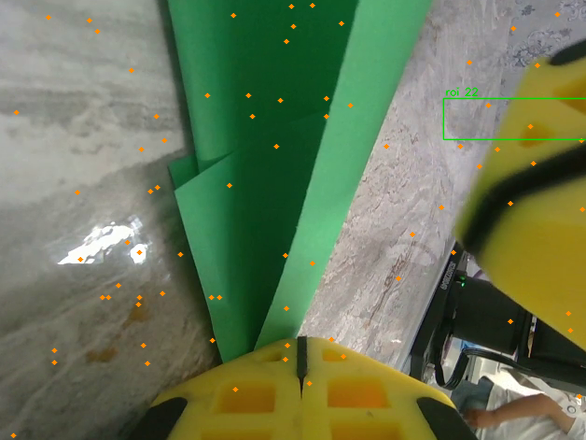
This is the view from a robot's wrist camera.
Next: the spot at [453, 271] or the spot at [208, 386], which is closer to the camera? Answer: The spot at [208, 386] is closer.
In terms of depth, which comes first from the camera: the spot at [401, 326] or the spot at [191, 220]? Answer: The closer one is the spot at [191, 220].
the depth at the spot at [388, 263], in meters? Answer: Roughly 0.177 metres.
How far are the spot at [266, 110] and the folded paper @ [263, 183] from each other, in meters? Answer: Looks like 0.013 metres.
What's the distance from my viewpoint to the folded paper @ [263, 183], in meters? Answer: The depth is 0.066 metres.
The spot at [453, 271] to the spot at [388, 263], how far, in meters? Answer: About 0.218 metres, straight-line.
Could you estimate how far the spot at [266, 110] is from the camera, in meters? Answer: Its depth is about 0.060 metres.
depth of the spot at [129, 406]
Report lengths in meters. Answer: Estimated at 0.060 metres.
